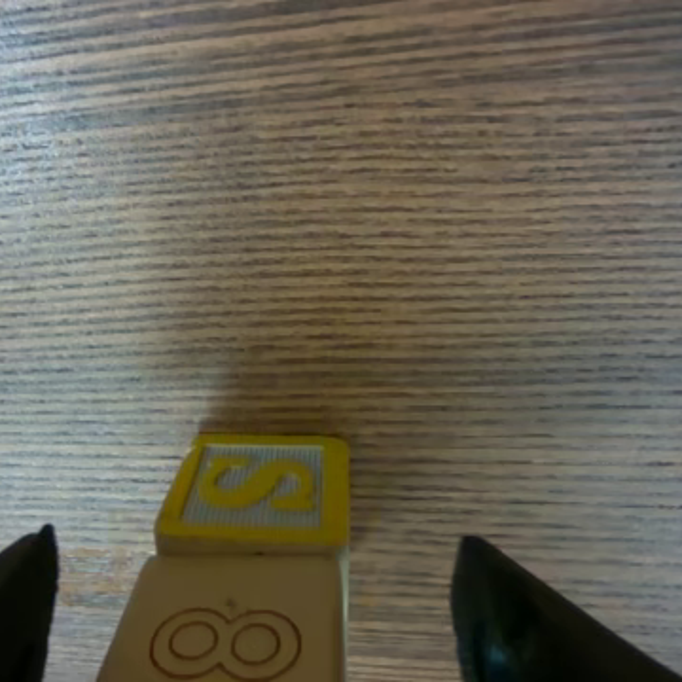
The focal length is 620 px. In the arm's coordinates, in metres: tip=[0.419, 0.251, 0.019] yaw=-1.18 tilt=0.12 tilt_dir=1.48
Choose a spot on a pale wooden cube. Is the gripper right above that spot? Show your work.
Pale wooden cube: at (232, 618)
Spot straight below the gripper: (252, 564)
Offset right in the picture ≈ -0.001 m
Offset up in the picture ≈ 0.004 m
Picture right, in the arm's axes = (cos(yaw), sin(yaw)) = (cos(-1.18), sin(-1.18)) = (0.381, -0.925)
Picture up, in the arm's axes = (-sin(yaw), cos(yaw)) = (0.925, 0.381)
Move = offset right * picture right + offset up * picture up = -0.001 * (0.381, -0.925) + 0.004 * (0.925, 0.381) = (0.003, 0.002) m
Target = tip + move = (0.419, 0.251) + (0.003, 0.002) = (0.422, 0.253) m
Distance to move = sqrt(0.003^2 + 0.002^2) = 0.004 m
Lined up (within 0.02 m)? 0.004 < 0.02, so yes
